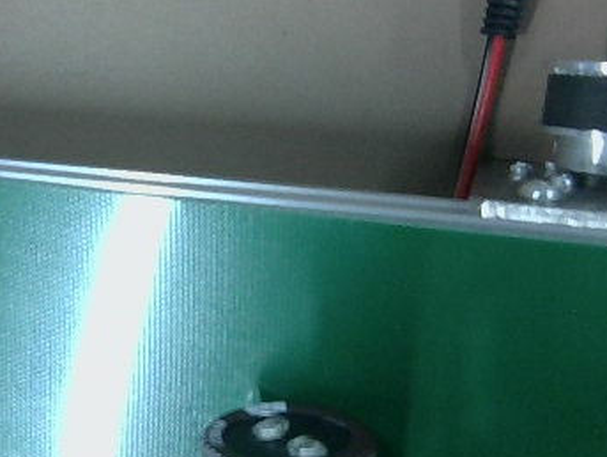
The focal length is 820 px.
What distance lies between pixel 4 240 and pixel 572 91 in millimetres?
115

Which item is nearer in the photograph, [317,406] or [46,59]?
[317,406]

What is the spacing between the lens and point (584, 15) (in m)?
0.196

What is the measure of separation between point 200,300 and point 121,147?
0.270ft

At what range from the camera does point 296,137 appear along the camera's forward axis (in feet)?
0.703

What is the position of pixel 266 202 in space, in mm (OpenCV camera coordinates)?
(-7, -5, 150)

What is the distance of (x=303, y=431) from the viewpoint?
148mm

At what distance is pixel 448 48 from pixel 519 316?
0.269ft

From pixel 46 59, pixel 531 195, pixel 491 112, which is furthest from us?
pixel 46 59

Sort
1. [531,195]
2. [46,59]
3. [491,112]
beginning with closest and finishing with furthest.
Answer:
[531,195]
[491,112]
[46,59]

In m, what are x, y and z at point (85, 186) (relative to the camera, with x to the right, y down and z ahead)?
(-0.042, -0.008, 0.157)

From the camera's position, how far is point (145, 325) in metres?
0.160

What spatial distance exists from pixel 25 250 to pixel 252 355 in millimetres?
51

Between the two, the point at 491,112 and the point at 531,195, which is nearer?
the point at 531,195

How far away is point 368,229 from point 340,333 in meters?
0.021

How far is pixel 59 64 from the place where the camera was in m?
0.224

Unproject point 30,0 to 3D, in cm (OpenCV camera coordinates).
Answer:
(-7.6, -6.3, 22.3)

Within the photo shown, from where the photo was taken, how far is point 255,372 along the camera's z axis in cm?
15.8

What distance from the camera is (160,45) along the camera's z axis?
0.713 feet

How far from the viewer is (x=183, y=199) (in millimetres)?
153

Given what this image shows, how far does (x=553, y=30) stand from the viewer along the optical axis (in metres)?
0.198

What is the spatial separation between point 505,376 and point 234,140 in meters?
0.100
